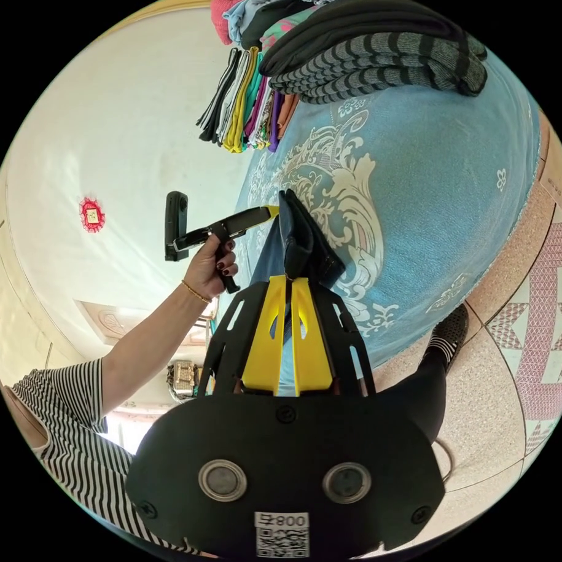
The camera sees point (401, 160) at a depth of 0.107 meters.
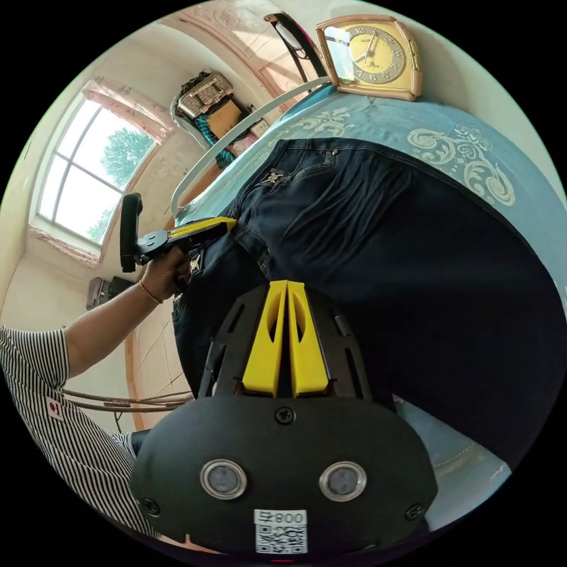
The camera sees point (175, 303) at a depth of 0.348 meters.
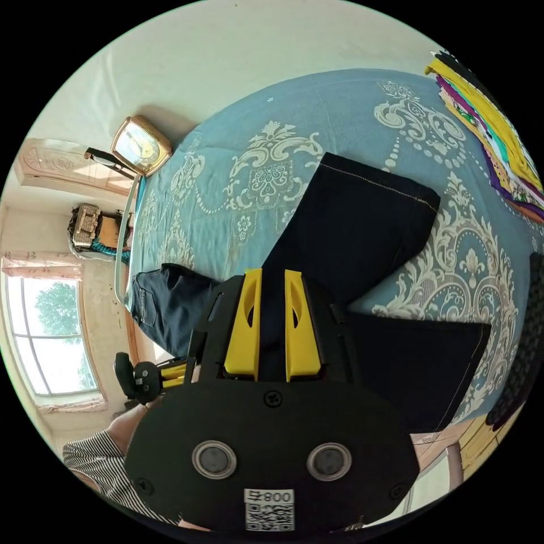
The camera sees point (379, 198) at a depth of 0.210 meters.
